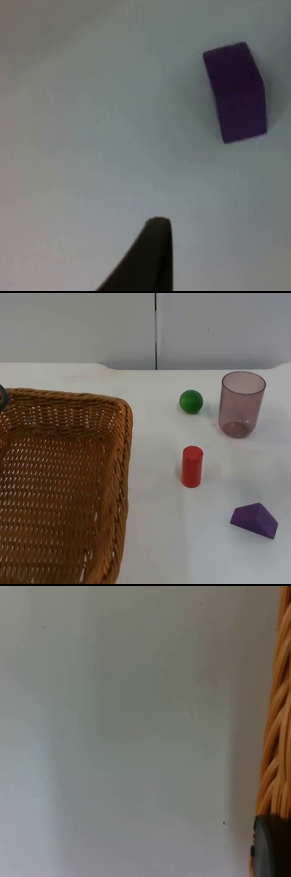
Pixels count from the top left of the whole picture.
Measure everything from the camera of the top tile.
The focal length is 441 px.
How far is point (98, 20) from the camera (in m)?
0.284
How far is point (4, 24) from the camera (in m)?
0.283
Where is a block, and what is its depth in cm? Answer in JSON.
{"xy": [235, 90], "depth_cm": 25.0}
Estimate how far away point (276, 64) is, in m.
0.286
